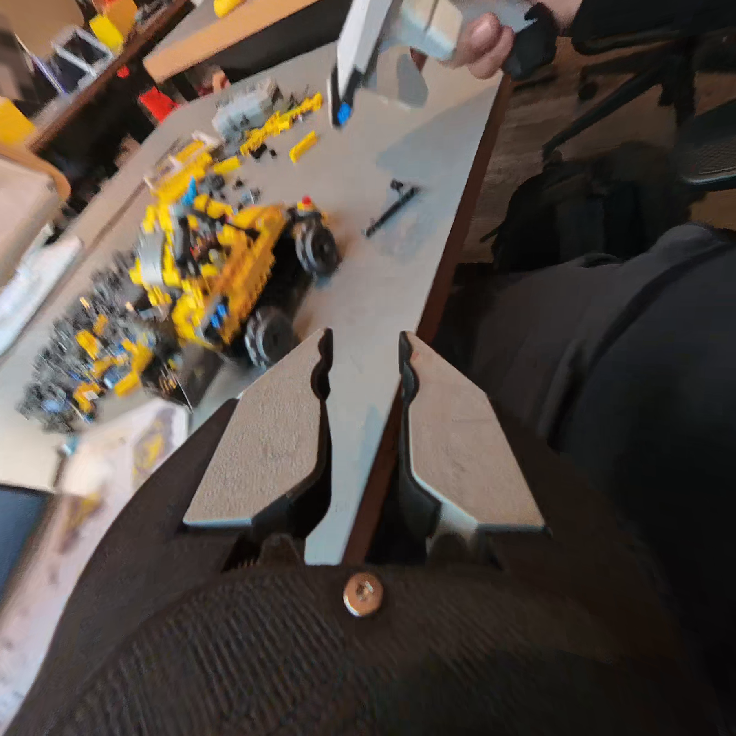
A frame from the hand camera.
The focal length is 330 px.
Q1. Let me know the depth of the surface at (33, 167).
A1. About 50.9 centimetres from the camera.

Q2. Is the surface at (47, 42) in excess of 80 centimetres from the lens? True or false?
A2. True

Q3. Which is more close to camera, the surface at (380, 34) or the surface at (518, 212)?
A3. Looks like the surface at (380, 34).

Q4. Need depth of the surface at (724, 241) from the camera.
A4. The surface at (724, 241) sits about 24.4 centimetres away.

